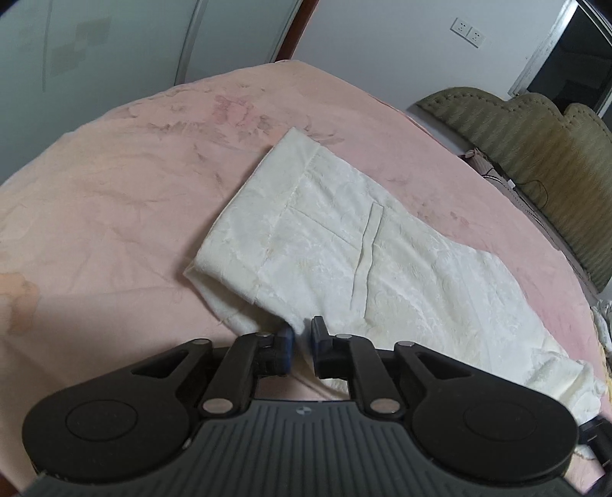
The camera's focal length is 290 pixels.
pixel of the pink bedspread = (115, 191)
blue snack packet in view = No.
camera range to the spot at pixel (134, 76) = 51.4 centimetres.
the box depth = Can't see any box.
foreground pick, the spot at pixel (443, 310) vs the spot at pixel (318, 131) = The spot at pixel (443, 310).
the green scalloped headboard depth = 107.2 centimetres.
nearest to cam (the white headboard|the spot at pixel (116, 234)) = Not in view.
